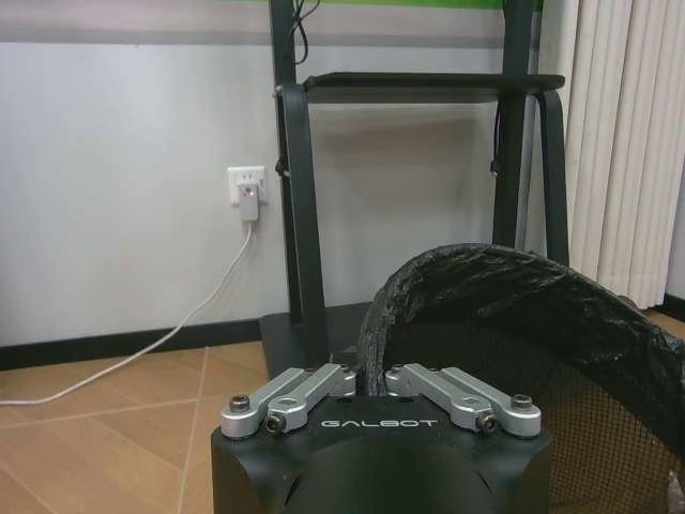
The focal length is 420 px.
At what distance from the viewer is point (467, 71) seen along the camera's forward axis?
1.008 metres

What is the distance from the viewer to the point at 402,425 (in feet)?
0.448

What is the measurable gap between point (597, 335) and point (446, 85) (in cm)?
56.9

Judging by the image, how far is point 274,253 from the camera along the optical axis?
3.349 feet

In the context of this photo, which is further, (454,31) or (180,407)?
(454,31)

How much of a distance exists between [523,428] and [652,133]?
1.150 metres

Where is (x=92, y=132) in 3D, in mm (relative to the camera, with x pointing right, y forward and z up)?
(-523, 869, 274)

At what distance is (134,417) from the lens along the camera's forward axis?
777 millimetres

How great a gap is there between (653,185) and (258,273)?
0.990m

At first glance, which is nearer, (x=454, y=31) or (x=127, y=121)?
(x=127, y=121)

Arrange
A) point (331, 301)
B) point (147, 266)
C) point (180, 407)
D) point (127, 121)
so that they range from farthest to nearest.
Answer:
point (331, 301) → point (147, 266) → point (127, 121) → point (180, 407)

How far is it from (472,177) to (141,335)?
902 millimetres

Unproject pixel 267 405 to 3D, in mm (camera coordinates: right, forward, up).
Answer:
(-27, 145, -49)

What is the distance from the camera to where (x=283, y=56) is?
0.780 m

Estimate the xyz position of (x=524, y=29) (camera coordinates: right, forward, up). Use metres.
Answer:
(0.386, 0.893, 0.501)

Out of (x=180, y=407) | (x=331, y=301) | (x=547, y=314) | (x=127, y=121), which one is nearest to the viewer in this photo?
(x=547, y=314)

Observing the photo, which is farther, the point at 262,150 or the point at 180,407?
the point at 262,150

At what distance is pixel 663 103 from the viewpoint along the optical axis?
0.975 m

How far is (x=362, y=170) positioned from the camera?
3.319ft

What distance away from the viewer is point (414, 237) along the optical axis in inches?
42.79

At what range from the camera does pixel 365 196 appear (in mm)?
1031

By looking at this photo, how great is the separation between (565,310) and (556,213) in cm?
64.4

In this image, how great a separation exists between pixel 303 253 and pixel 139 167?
0.455 meters
